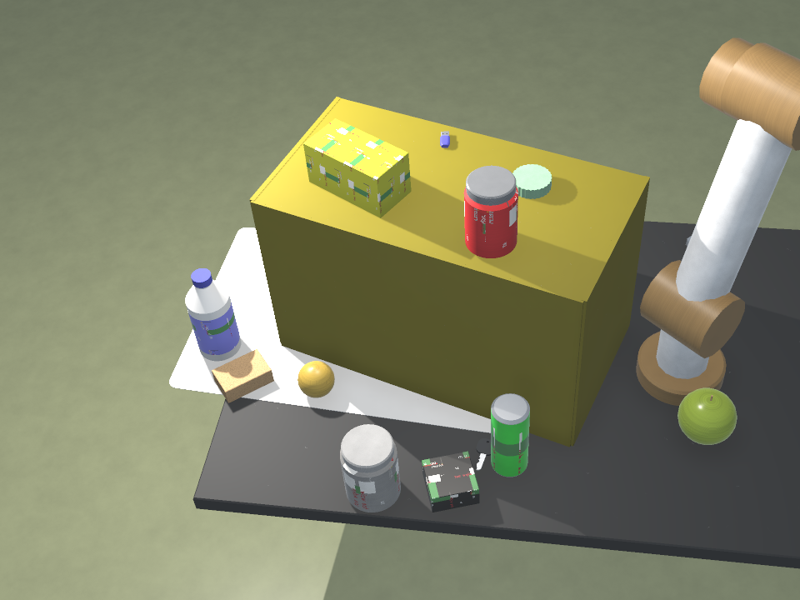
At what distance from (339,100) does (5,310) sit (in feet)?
4.895

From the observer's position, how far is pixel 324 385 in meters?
1.657

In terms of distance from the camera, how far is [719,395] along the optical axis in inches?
61.35

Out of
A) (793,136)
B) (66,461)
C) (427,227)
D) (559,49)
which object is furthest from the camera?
(559,49)

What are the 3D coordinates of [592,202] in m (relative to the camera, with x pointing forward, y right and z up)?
(1.498, 0.264, 0.133)

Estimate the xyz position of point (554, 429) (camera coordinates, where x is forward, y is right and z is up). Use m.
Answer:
(1.588, 0.224, -0.188)

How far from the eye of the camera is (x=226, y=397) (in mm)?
1687

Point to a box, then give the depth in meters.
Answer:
[357, 167], 1.468 meters

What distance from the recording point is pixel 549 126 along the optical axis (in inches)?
125.67

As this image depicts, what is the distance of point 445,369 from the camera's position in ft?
5.276

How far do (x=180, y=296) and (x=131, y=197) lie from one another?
43.7 centimetres

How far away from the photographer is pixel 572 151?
310.9cm

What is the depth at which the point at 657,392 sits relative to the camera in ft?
5.368

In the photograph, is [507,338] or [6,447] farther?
[6,447]

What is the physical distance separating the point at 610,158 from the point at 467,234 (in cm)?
175.3

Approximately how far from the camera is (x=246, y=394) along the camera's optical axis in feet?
5.589

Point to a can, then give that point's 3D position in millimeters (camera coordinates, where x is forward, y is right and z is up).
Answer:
[509,434], at (1493, 149, -183)

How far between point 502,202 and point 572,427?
1.254 ft

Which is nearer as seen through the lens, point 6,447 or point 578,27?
point 6,447
